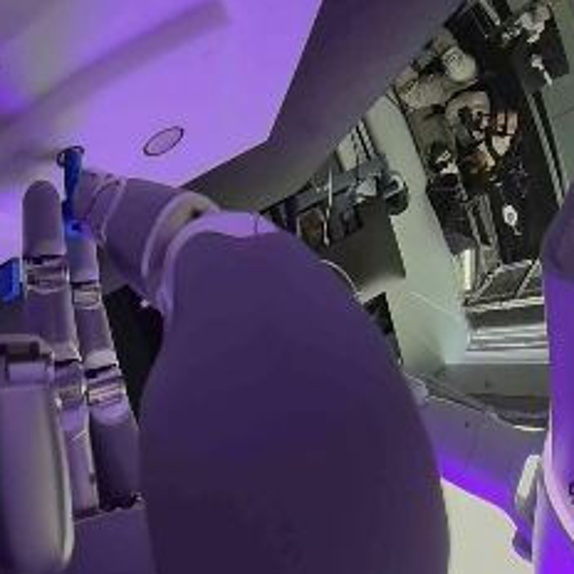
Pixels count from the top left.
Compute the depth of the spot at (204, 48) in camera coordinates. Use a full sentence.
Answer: Relative to the camera, the spot at (204, 48) sits at a depth of 105 millimetres.
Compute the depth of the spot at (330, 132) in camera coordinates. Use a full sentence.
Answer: Relative to the camera, the spot at (330, 132) sits at a depth of 372 millimetres.
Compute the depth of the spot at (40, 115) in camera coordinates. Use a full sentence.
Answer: Relative to the camera, the spot at (40, 115) sits at a depth of 82 millimetres.
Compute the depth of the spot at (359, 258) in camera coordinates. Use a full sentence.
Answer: Relative to the camera, the spot at (359, 258) sits at a depth of 1539 millimetres.
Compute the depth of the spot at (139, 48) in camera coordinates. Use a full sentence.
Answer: Relative to the camera, the spot at (139, 48) sits at a depth of 89 millimetres.
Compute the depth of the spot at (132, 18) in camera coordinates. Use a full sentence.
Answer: Relative to the camera, the spot at (132, 18) sits at a depth of 80 millimetres.
